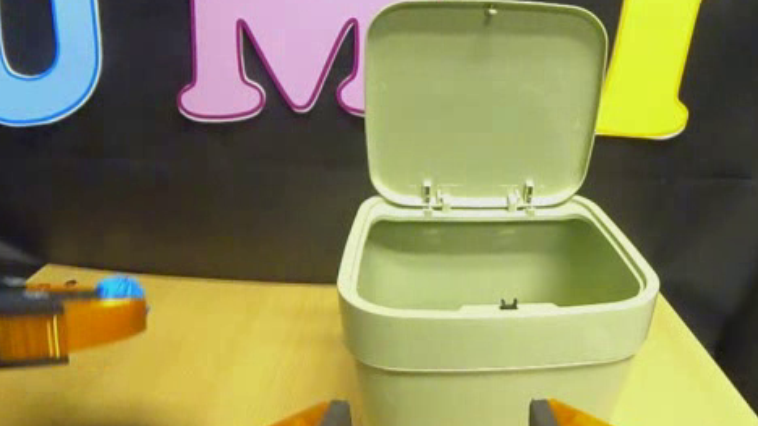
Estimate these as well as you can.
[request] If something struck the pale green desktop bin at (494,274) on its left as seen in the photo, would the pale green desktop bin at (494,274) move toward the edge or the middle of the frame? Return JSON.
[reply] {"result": "the edge"}
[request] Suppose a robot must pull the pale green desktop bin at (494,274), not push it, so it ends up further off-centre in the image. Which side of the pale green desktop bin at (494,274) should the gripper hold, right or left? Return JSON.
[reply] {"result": "right"}
